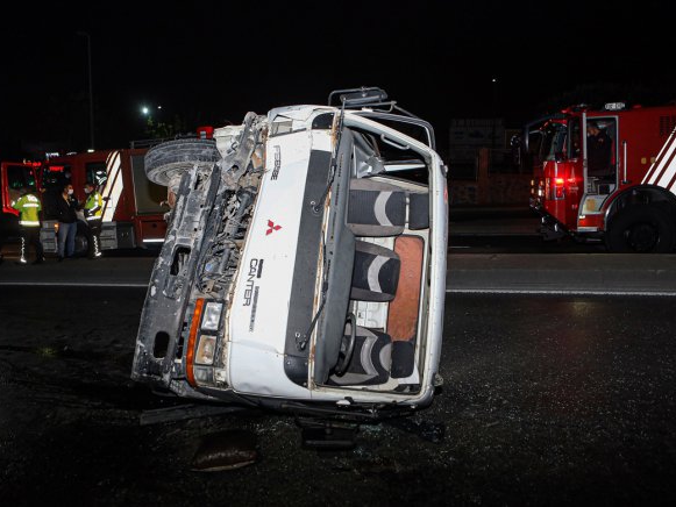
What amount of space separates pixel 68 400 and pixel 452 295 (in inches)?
186

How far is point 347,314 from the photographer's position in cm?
399

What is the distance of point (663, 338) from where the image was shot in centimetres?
561

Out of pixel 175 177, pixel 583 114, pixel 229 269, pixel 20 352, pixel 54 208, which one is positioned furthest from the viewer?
pixel 54 208

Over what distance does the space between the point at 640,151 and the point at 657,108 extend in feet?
2.44

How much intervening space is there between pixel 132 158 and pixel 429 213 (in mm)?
11190

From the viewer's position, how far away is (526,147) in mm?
10307

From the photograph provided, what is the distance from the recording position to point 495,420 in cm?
402

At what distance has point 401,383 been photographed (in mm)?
4243

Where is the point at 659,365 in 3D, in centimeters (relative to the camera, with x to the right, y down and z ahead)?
(257, 90, 491)

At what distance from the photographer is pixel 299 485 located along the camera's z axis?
3267 mm

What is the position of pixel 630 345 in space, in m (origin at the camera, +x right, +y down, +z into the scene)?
(2.59, 0.82, 5.43)

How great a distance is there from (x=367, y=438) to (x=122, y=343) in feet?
10.9

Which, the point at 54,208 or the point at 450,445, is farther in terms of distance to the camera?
the point at 54,208

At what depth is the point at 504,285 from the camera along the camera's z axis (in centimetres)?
806

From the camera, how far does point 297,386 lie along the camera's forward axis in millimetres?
3324

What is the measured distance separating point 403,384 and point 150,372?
5.45ft

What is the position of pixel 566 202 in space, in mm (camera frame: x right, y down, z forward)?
(3821, -849, 10236)

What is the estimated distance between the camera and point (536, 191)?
1160 centimetres

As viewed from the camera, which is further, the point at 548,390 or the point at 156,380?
the point at 548,390

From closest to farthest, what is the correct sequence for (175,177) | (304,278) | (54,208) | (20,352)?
(304,278), (175,177), (20,352), (54,208)

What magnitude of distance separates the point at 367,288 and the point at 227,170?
1.30 meters

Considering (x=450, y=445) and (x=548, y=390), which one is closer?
(x=450, y=445)
